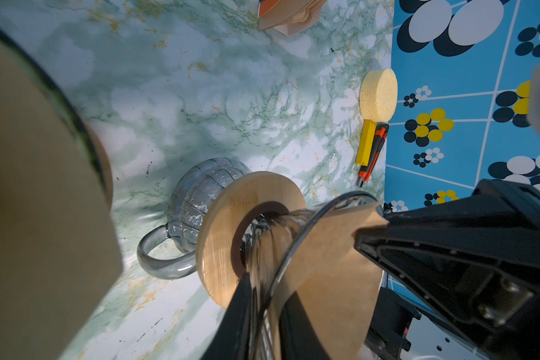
Imagine wiping the image blank with a sideways stroke beginning at the left border. Does the yellow sponge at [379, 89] vanish ahead of the centre point?
Answer: no
To put the yellow sponge at the image centre by turning the camera, should the camera turn right or left?
Answer: right
Pushed sideways the long way to the frame's border, which border does the yellow bar hit, left or right?
Answer: left
When handing tools across in bottom-to-top image order, which of the yellow sponge or the yellow bar passes over first?
Answer: the yellow bar
